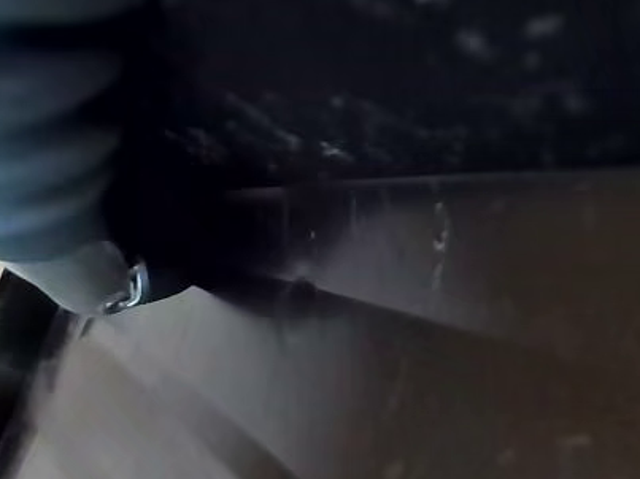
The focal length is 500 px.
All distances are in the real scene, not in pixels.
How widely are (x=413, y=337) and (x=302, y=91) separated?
35mm

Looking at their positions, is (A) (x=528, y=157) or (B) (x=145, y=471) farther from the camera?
(B) (x=145, y=471)

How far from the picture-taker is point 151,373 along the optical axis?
0.364 ft

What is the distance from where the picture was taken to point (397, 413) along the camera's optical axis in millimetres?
61

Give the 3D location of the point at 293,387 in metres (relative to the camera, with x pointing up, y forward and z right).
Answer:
(-0.023, 0.077, -0.004)

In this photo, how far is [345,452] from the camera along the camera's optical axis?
0.215 ft

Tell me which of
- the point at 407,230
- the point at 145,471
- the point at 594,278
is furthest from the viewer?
the point at 145,471

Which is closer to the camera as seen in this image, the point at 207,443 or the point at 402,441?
the point at 402,441

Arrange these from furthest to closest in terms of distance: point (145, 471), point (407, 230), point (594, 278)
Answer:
point (145, 471), point (407, 230), point (594, 278)

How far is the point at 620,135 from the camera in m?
0.051

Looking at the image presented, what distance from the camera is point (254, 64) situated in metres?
0.066

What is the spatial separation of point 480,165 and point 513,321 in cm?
2.1

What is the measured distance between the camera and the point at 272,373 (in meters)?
0.081

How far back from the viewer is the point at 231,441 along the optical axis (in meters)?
0.084

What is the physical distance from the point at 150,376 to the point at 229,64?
7.3cm

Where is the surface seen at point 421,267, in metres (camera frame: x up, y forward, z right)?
(-0.004, 0.066, 0.014)

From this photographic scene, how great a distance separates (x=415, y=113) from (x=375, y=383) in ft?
0.114

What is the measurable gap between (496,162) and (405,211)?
0.014 meters

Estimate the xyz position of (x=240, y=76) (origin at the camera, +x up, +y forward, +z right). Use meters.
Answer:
(0.021, 0.069, -0.010)

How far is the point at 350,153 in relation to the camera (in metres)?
0.074

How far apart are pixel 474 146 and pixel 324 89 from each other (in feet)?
0.065

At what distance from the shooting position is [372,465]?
0.062m

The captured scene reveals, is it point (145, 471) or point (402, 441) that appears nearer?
point (402, 441)
